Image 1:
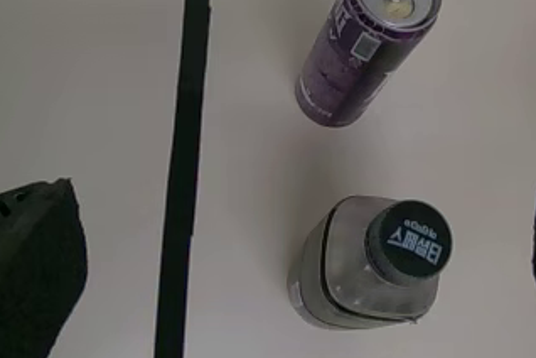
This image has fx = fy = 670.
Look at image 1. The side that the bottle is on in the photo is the right.
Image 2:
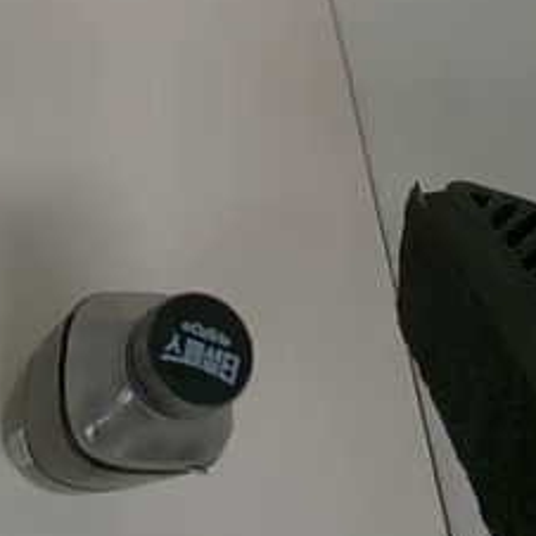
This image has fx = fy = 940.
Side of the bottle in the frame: left.
